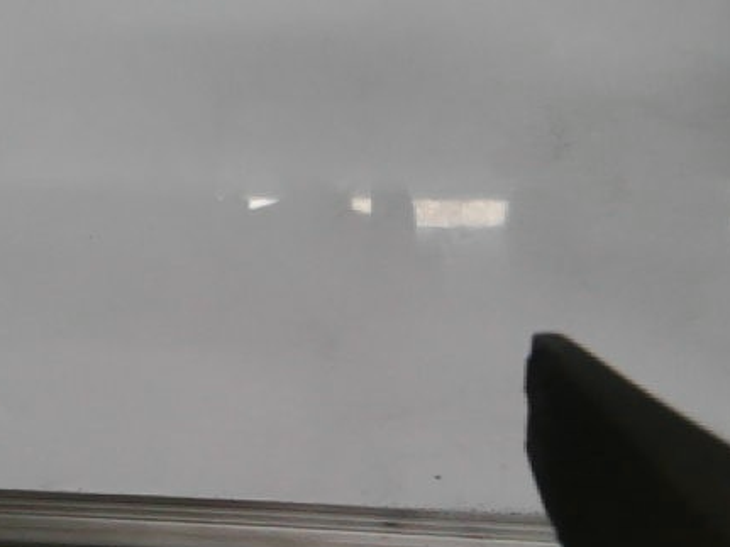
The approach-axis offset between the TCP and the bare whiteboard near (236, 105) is 17.7 centimeters.
